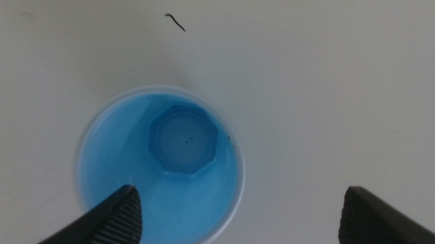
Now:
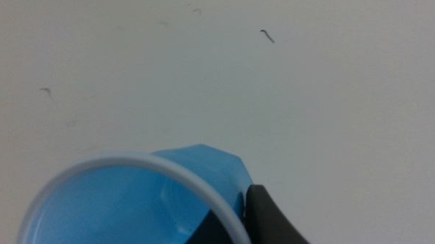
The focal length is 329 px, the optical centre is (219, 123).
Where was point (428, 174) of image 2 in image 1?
[380, 179]
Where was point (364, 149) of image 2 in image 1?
[304, 158]
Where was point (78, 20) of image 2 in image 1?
out of view
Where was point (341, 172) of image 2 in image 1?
[279, 188]
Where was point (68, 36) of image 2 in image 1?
out of view
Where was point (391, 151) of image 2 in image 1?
[336, 156]
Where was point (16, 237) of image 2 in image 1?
out of view
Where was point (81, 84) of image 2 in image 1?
out of view
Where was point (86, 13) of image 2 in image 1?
out of view
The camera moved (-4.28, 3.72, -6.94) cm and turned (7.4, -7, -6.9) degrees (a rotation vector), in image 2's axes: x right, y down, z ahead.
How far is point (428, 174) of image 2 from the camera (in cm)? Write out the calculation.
In image 1: (380, 179)
Lens distortion: small
Corrected for the turn = (380, 179) rotated by (-7.4, 7, 6.9) degrees = (429, 254)
Shift in y = 254 − 174 = 80 px
Pixels from centre = 254 − 123 = 131 px
Depth = (focal length × move down − pixels from centre × move ahead) / shift = (329 × 3.72 − 131 × (-6.94)) / 80 = (1223.88 − (-909.14)) / 80 = 2133.02 / 80 = 26.7 cm
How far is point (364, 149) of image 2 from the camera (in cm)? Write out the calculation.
In image 1: (304, 158)
Lens distortion: small
Corrected for the turn = (304, 158) rotated by (-7.4, 7, 6.9) degrees = (343, 217)
Shift in y = 217 − 149 = 68 px
Pixels from centre = 217 − 123 = 94 px
Depth = (focal length × move down − pixels from centre × move ahead) / shift = (329 × 3.72 − 94 × (-6.94)) / 68 = (1223.88 − (-652.36)) / 68 = 1876.24 / 68 = 27.6 cm
